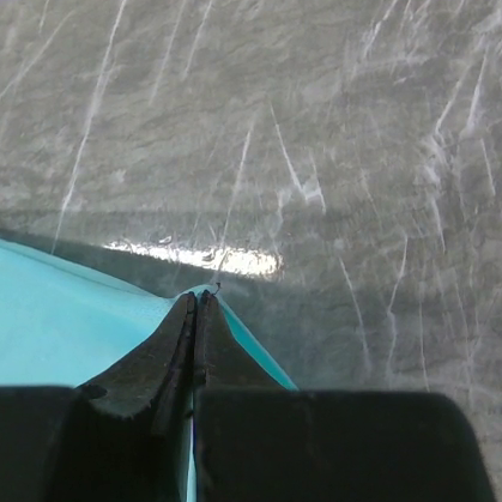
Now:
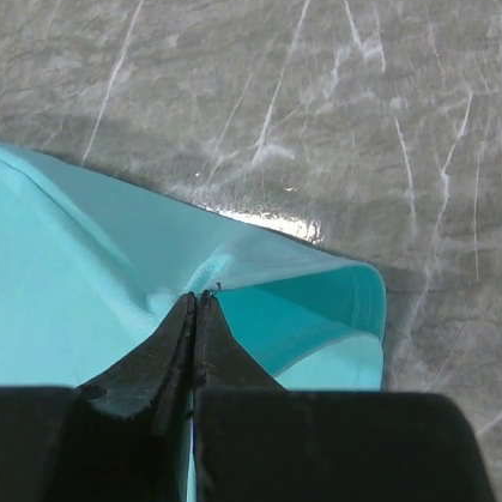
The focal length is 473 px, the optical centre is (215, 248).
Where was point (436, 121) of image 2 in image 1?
[378, 262]
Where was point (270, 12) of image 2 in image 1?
[212, 152]
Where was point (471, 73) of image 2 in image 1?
[404, 218]
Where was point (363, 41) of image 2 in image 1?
[302, 184]
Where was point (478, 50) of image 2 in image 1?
[408, 197]
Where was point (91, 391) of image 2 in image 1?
on the gripper
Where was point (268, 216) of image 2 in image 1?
hidden
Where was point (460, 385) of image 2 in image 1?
out of view
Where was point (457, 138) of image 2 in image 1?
[398, 278]
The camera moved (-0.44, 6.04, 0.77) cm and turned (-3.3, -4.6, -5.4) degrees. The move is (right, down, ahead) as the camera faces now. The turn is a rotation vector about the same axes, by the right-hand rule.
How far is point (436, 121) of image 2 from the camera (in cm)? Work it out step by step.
Same point in image 1: (378, 262)
Lens distortion: small
With the camera's turn undone = (378, 262) rotated by (3.3, 4.6, 5.4) degrees = (421, 252)
Disparity in y = 252 - 121 = 131 px
Pixels from centre = 252 - 248 = 4 px
Depth = (focal length × move down - pixels from centre × move ahead) / disparity = (473 × 6.04 - 4 × 0.77) / 131 = (2856.92 - 3.08) / 131 = 2853.84 / 131 = 21.8 cm
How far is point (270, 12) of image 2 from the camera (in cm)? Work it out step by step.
Same point in image 1: (212, 152)
Lens distortion: small
With the camera's turn undone = (212, 152) rotated by (3.3, 4.6, 5.4) degrees = (261, 125)
Disparity in y = 125 - 12 = 113 px
Pixels from centre = 125 - 248 = -123 px
Depth = (focal length × move down - pixels from centre × move ahead) / disparity = (473 × 6.04 - (-123) × 0.77) / 113 = (2856.92 - (-94.71)) / 113 = 2951.63 / 113 = 26.1 cm
